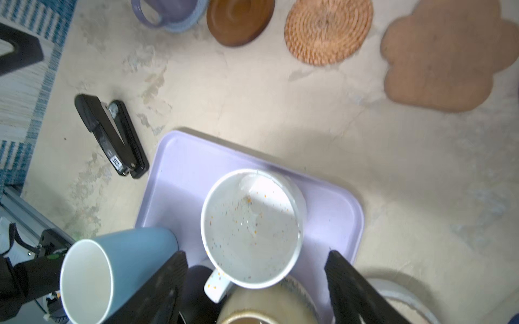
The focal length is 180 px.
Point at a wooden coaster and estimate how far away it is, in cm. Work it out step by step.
Position in the image: (327, 26)
Edges: (285, 32), (367, 32)
Size in the image = 367 − 285 = 82 px
Actual size ≈ 10.3 cm
Depth = focal length × actual size / size in the image = 180 × 10.3 / 82 = 22.6 cm
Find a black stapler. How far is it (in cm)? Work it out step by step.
Position in the image: (107, 120)
Edges: (94, 96), (140, 176)
Size in the image = √((140 − 94)² + (176 − 96)²) = 92 px
Actual size ≈ 15.0 cm
Depth = focal length × actual size / size in the image = 180 × 15.0 / 92 = 29.3 cm
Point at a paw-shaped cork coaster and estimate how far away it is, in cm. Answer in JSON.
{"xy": [446, 46], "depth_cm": 19.4}
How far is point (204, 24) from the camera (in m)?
0.307
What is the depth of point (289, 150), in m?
0.242
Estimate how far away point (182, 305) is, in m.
0.165
